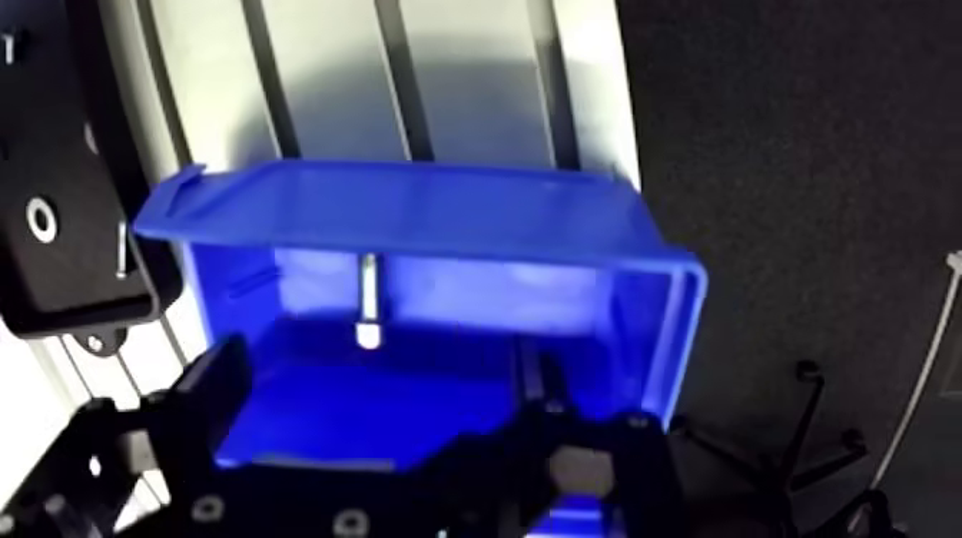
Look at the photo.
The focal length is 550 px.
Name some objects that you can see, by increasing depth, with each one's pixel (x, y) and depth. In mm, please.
- metal bolt: [208, 508]; 81 mm
- black plastic tray: [66, 140]; 194 mm
- metal bolt: [368, 334]; 211 mm
- metal washer: [36, 208]; 211 mm
- blue plastic bin: [381, 309]; 214 mm

